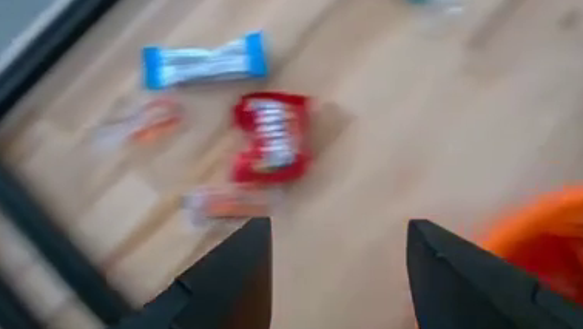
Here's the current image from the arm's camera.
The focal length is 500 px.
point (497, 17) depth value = 36.4 cm
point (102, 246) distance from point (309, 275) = 15.2 cm
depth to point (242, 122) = 35.4 cm
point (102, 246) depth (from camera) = 36.6 cm
